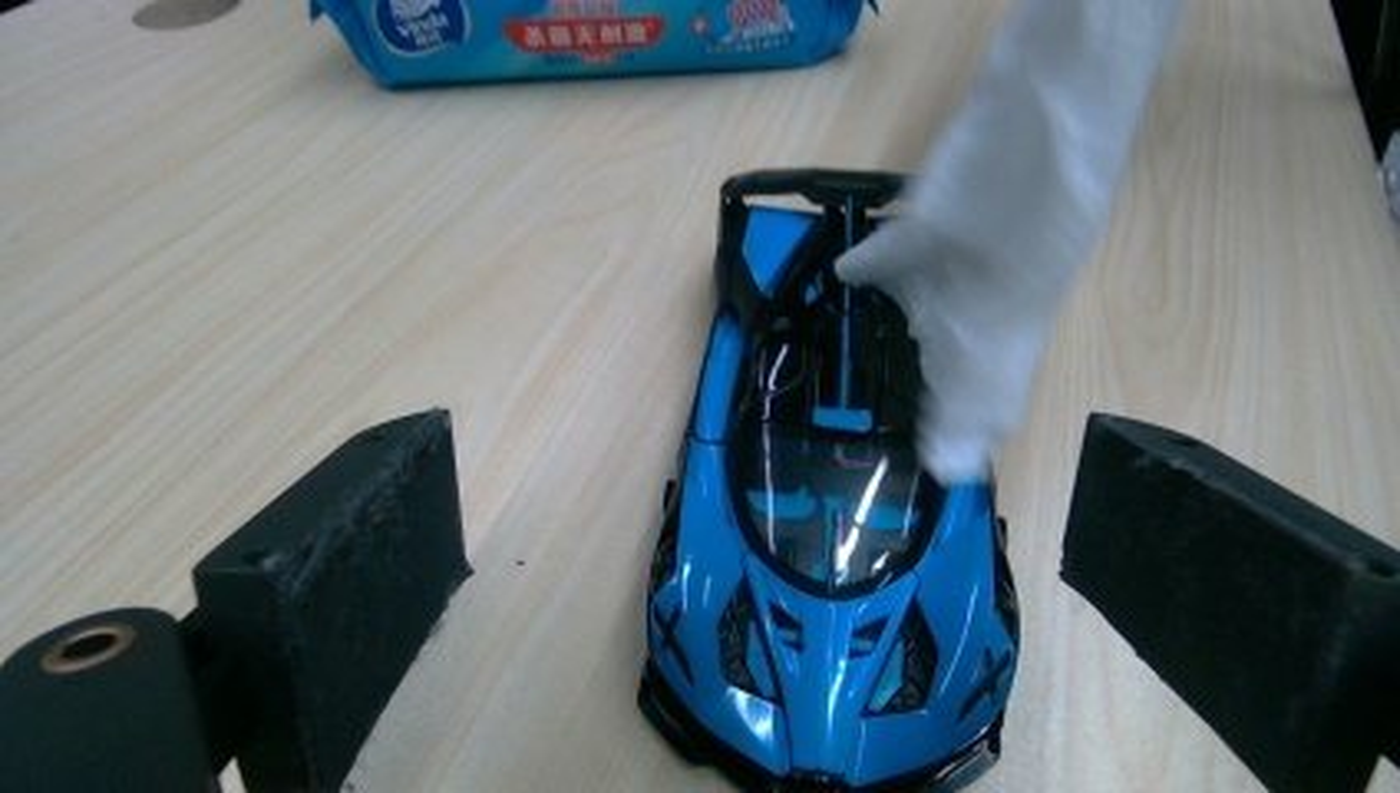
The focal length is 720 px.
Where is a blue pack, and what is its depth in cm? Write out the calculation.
Pixel: (424, 41)
Edge pixels: (348, 42), (843, 42)
Span in pixels = 843 - 348 = 495 px
True span ≈ 19.8 cm
Distance from the camera = focal length · true span / span in pixels = 720 · 19.8 / 495 = 28.8 cm
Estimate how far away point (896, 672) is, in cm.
12.1
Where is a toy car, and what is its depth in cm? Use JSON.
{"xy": [833, 622], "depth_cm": 12.6}
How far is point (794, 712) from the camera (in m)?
0.12
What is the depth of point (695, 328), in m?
0.21
